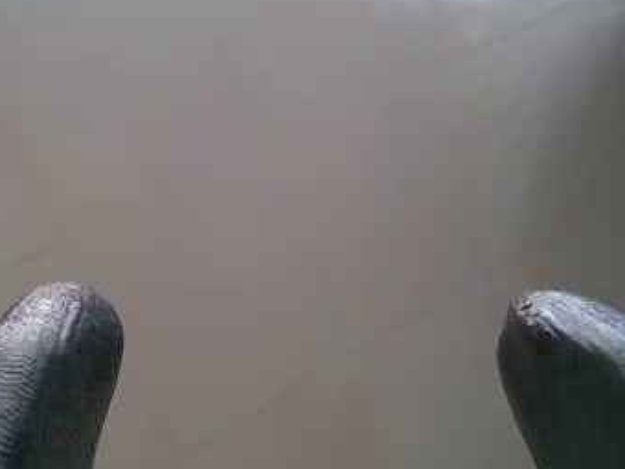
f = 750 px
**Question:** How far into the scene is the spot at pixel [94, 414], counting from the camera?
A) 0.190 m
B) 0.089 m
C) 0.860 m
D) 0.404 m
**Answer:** B) 0.089 m

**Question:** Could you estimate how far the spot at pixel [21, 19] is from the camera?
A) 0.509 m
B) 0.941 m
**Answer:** A) 0.509 m

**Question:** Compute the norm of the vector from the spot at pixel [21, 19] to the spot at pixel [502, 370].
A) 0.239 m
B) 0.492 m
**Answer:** B) 0.492 m

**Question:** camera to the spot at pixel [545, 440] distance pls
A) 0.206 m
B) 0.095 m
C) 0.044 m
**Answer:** B) 0.095 m

